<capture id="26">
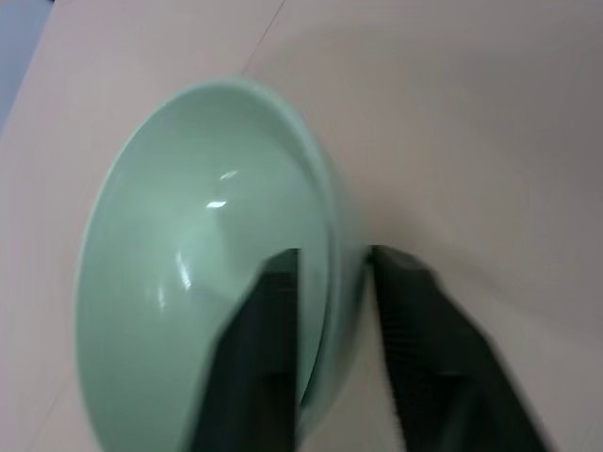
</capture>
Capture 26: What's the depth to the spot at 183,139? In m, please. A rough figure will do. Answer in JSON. {"result_m": 0.14}
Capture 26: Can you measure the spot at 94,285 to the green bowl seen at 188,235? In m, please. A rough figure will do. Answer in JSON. {"result_m": 0.04}
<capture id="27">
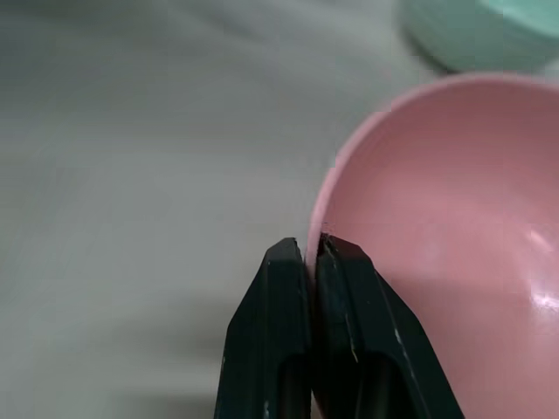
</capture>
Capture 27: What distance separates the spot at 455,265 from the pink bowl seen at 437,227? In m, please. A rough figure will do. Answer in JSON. {"result_m": 0.02}
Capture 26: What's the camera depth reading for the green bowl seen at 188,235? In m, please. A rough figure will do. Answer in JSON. {"result_m": 0.17}
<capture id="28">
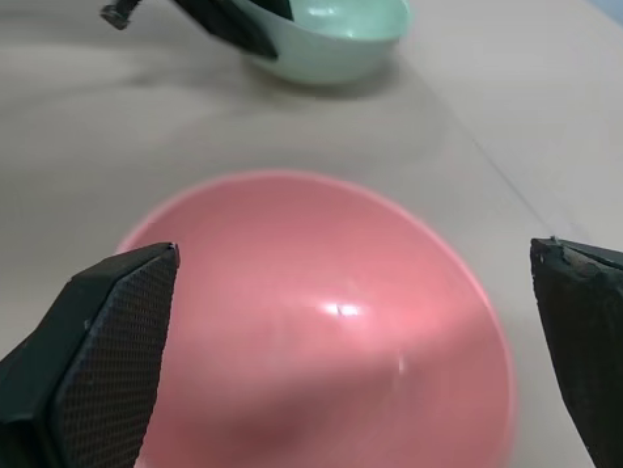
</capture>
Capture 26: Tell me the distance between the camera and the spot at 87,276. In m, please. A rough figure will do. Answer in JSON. {"result_m": 0.16}
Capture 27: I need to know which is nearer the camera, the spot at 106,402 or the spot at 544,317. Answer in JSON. {"result": "spot at 106,402"}
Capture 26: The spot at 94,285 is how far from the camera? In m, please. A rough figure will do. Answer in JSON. {"result_m": 0.16}
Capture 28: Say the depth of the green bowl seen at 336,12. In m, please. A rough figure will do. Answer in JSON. {"result_m": 0.37}
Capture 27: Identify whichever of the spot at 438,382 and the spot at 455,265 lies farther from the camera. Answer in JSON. {"result": "spot at 455,265"}
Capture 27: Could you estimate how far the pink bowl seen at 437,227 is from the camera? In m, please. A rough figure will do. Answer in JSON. {"result_m": 0.13}
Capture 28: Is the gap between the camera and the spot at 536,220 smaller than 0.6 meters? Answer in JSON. {"result": true}
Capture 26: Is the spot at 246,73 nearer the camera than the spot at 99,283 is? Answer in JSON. {"result": false}
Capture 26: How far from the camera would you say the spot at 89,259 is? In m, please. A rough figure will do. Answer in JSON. {"result_m": 0.16}
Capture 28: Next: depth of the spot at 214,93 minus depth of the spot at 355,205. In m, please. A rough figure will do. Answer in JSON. {"result_m": 0.08}
